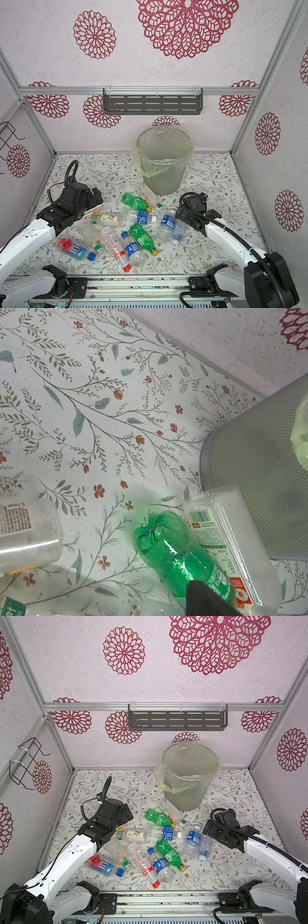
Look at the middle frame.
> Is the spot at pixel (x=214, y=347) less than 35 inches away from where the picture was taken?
yes
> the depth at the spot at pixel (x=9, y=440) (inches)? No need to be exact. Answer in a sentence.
From the lens, the spot at pixel (x=9, y=440) is about 9 inches away.
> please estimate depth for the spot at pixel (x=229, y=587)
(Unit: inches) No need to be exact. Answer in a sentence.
The range from the camera to the spot at pixel (x=229, y=587) is 11 inches.
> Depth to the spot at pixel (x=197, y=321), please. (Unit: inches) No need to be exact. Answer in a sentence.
The spot at pixel (x=197, y=321) has a depth from the camera of 20 inches.
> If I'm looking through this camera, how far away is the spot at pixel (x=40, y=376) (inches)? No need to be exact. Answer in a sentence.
The depth of the spot at pixel (x=40, y=376) is 11 inches.
